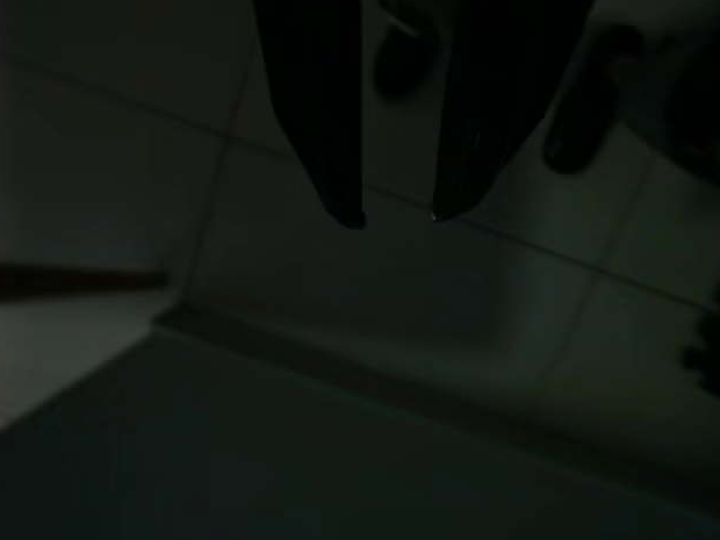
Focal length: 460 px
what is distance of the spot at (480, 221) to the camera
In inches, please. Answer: 27.3 inches from the camera.
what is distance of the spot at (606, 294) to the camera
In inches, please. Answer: 27.4 inches from the camera.
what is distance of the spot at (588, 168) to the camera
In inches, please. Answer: 25.7 inches from the camera.
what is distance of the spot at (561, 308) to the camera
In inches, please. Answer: 27.9 inches from the camera.
